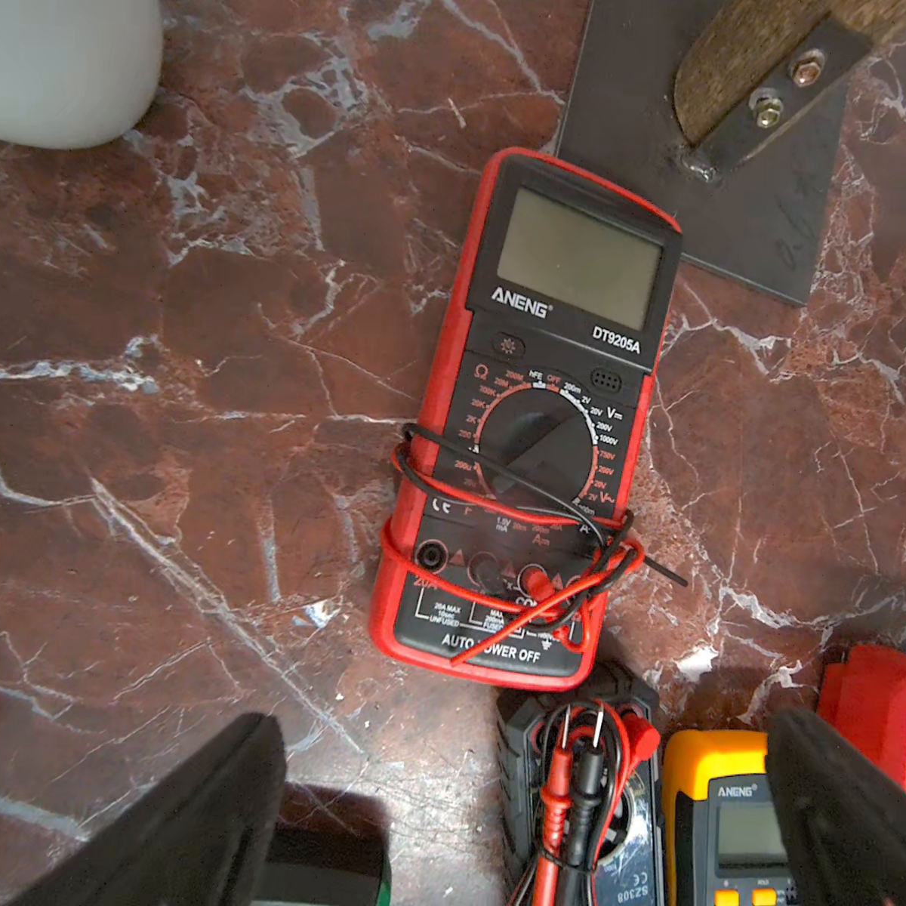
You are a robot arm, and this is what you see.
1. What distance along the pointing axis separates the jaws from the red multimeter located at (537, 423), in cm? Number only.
11.1
